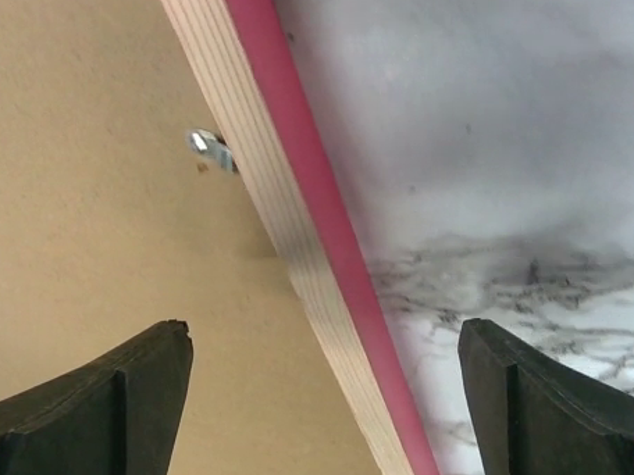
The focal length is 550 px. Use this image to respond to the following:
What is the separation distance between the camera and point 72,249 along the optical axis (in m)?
0.203

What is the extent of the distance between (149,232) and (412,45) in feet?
0.347

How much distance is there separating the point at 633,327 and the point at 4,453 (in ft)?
0.504

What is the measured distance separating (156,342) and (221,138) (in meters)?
0.057

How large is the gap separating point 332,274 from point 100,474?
2.92 inches

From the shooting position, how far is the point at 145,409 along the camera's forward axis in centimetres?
11.4

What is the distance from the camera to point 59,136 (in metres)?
0.169

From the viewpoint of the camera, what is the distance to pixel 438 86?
0.126 m

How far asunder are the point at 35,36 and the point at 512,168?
0.128 m

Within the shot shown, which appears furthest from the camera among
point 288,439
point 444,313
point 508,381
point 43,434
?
point 288,439

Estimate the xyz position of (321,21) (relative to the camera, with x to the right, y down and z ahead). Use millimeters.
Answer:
(1, -49, 126)

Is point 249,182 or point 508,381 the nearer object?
point 508,381

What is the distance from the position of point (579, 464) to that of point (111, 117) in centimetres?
14.2

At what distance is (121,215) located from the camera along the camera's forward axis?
18.2cm

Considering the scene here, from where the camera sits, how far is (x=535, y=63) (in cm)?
11.6

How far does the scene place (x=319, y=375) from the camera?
7.94 inches

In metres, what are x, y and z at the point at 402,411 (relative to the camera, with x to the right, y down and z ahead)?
(0.031, 0.062, 0.191)

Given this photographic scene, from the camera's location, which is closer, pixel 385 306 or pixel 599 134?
pixel 599 134

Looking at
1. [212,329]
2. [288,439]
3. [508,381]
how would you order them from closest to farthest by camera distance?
[508,381] → [212,329] → [288,439]

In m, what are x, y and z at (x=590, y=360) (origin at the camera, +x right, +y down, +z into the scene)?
(0.086, 0.038, 0.164)

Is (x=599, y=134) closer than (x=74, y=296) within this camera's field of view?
Yes

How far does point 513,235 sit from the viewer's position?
145 mm

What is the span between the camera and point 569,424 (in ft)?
0.247
